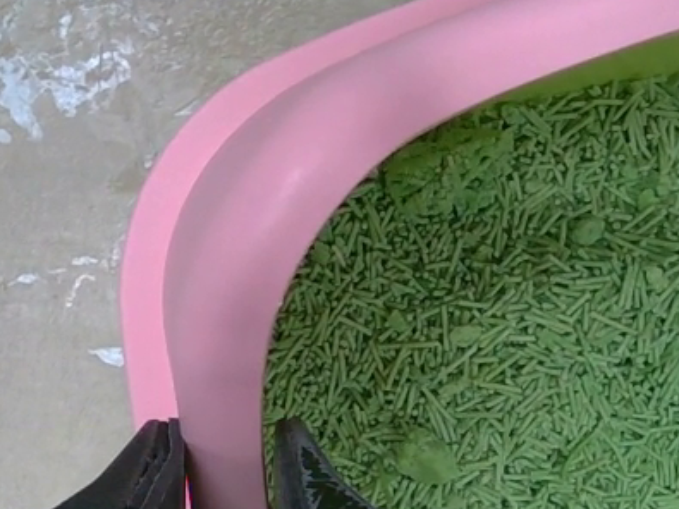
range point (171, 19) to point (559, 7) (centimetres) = 17
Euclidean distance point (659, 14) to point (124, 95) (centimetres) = 19
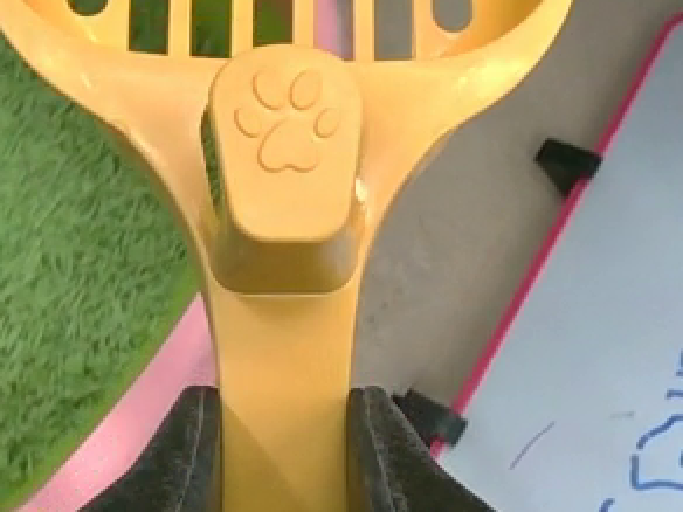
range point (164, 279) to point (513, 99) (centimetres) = 22
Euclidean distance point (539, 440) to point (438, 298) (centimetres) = 9
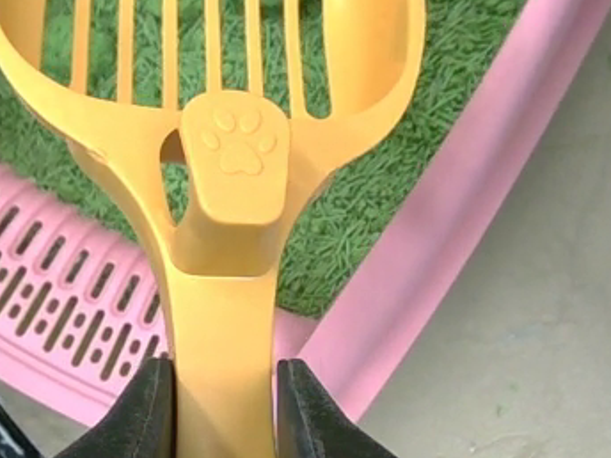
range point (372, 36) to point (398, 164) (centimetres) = 19
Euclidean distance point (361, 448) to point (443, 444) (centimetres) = 32
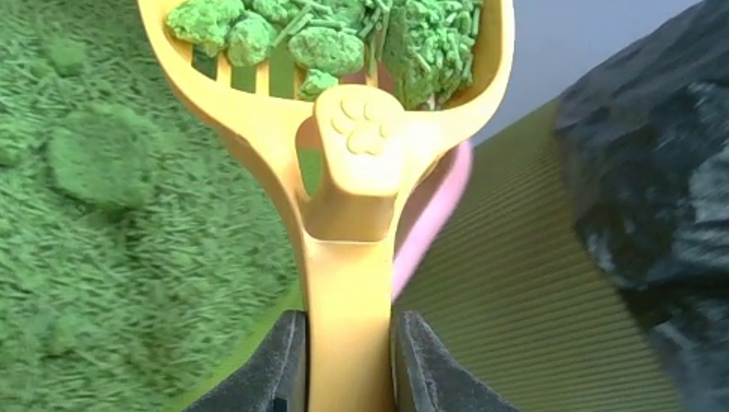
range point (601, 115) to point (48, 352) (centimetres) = 29
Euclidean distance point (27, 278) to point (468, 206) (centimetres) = 25
